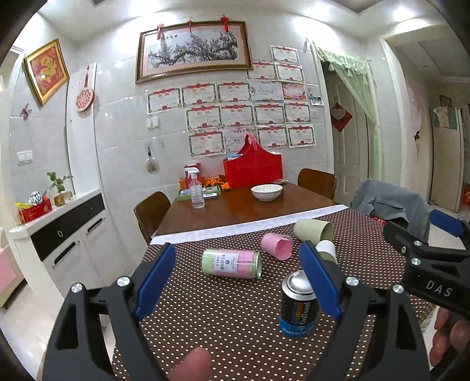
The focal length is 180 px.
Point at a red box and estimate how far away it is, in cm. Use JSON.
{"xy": [258, 167], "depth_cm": 125.5}
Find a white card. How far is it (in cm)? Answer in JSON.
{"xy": [235, 115], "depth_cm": 133.2}
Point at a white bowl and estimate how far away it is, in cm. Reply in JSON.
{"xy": [271, 193], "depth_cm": 89.4}
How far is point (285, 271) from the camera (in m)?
0.398
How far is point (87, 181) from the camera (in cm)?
117.6
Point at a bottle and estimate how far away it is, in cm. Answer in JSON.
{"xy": [198, 201], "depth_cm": 94.5}
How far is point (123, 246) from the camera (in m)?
1.405
